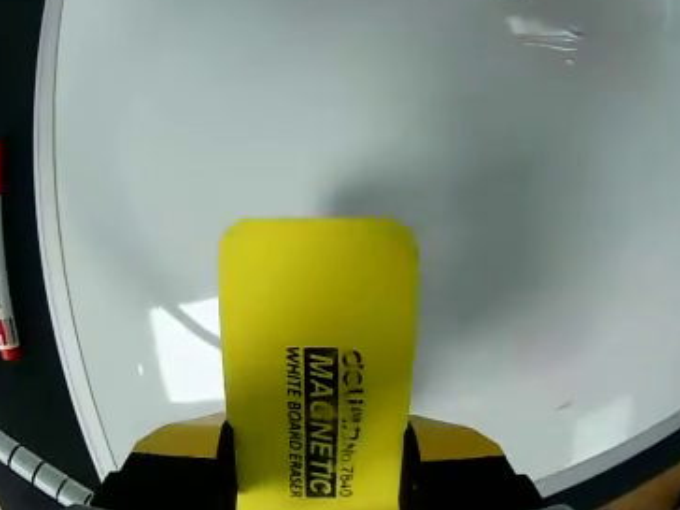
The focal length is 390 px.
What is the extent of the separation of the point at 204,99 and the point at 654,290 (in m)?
0.282

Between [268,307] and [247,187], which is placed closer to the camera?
[268,307]

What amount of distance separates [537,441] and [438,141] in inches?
6.91

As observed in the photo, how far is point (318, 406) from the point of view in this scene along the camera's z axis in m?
0.088

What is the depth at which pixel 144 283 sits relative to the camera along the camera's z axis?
0.592 ft

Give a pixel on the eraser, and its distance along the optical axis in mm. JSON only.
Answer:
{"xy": [320, 355], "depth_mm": 89}

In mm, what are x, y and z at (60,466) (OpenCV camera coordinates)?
(-186, 145, 188)

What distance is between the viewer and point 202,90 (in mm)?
178

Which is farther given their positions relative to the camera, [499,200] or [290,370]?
[499,200]

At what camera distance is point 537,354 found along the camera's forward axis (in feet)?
0.611

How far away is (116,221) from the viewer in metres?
0.179

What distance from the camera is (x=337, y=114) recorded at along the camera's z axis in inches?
7.08

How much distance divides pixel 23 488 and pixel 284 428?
0.287 m

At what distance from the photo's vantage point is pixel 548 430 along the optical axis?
0.188 metres

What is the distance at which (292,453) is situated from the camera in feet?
0.289

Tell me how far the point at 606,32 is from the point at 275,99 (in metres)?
0.216

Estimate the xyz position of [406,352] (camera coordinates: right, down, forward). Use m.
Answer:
(0.016, 0.023, 0.091)

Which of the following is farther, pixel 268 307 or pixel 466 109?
pixel 466 109
